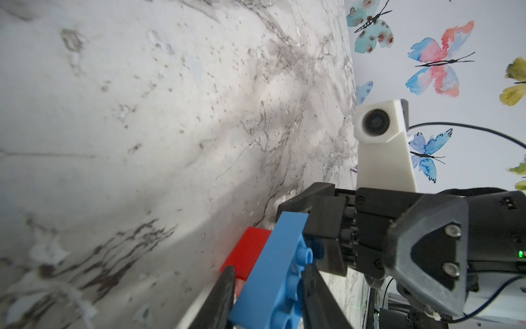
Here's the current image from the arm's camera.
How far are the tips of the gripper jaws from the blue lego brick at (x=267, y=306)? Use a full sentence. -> Distance from the claw tips to the blue lego brick at (x=267, y=306) is estimated at 0.021 meters.
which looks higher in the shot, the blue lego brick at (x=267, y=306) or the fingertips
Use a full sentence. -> The fingertips are higher in the shot.
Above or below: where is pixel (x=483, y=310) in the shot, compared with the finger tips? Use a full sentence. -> In the shot, pixel (x=483, y=310) is below the finger tips.
